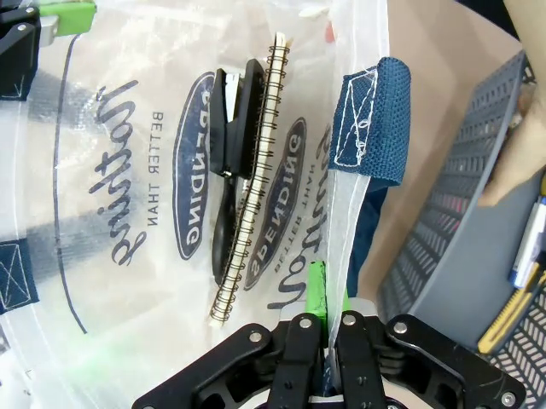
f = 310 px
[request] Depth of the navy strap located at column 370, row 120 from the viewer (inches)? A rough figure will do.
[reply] The depth is 4 inches.
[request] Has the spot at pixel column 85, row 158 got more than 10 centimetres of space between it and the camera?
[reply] yes
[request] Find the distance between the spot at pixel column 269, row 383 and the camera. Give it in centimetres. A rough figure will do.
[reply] It's roughly 10 centimetres from the lens.
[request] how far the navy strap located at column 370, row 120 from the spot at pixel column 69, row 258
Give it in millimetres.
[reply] Roughly 232 millimetres.
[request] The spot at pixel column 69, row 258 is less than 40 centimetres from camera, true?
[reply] yes
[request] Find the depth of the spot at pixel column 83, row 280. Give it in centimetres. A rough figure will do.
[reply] That's 21 centimetres.
